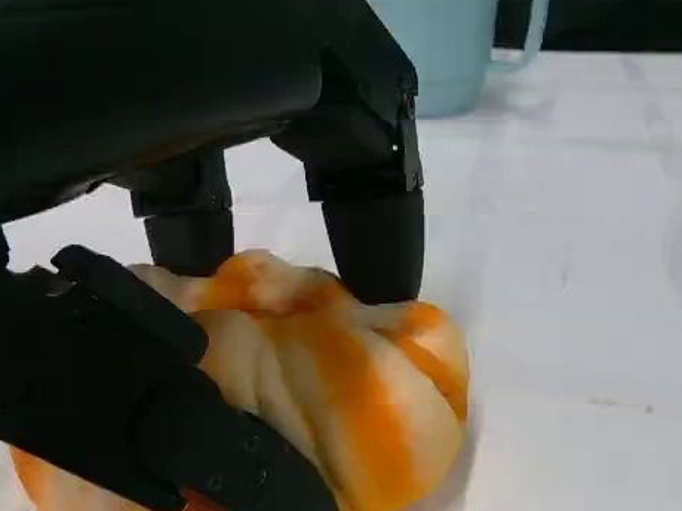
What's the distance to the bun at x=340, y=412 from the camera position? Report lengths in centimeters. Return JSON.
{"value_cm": 11.4}
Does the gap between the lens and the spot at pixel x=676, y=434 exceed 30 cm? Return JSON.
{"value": false}
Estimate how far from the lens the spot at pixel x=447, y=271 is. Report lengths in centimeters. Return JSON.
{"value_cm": 22.1}
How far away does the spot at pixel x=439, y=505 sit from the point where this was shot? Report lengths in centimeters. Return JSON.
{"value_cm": 14.1}
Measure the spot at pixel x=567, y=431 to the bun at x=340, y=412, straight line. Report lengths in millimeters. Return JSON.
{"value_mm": 76}
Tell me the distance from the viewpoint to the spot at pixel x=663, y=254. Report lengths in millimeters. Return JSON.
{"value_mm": 222}
